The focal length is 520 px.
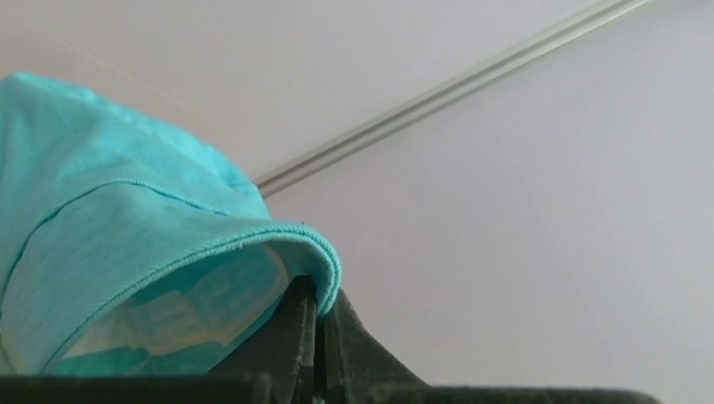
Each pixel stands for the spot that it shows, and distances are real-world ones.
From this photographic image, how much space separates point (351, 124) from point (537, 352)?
45.0 centimetres

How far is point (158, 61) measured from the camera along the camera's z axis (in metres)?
0.429

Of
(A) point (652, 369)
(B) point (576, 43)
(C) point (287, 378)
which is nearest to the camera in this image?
(C) point (287, 378)

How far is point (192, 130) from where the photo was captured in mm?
579

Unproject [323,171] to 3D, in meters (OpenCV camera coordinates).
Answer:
(-0.057, -0.050, 0.870)

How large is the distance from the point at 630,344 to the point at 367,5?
610 millimetres

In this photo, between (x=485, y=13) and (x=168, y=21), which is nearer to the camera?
(x=168, y=21)

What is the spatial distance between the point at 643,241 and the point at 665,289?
2.91 inches

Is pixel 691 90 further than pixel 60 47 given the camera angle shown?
Yes

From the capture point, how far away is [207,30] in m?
0.422

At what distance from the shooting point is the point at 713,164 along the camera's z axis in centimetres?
76.2

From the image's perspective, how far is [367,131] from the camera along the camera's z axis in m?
0.844

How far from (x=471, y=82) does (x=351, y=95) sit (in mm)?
222

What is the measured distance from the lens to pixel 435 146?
2.755 feet

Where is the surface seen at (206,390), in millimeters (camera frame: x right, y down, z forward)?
(-10, 12, 33)

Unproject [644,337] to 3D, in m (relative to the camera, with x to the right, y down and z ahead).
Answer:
(0.414, 0.196, 0.761)

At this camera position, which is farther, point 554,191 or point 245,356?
point 554,191

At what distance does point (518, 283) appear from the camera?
31.57 inches

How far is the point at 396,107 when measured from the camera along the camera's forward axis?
831 mm

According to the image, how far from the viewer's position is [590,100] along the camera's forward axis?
2.626ft

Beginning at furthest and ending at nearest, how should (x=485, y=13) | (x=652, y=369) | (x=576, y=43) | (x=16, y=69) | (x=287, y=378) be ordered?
(x=576, y=43) > (x=652, y=369) > (x=485, y=13) > (x=16, y=69) > (x=287, y=378)

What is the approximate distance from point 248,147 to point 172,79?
0.819 feet

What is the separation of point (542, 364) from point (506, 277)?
0.462ft
